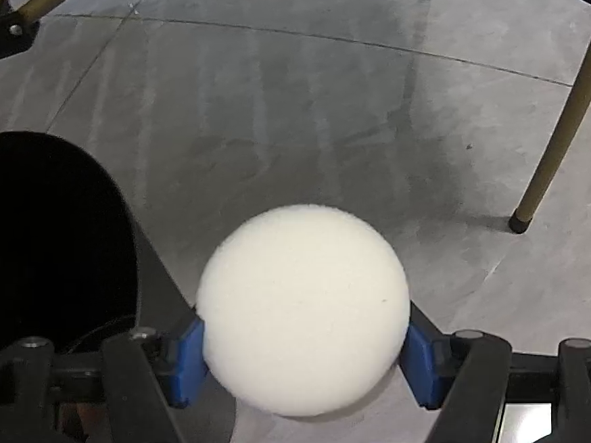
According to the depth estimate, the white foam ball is 11.1 cm from the camera.
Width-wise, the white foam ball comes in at 4.9 cm.
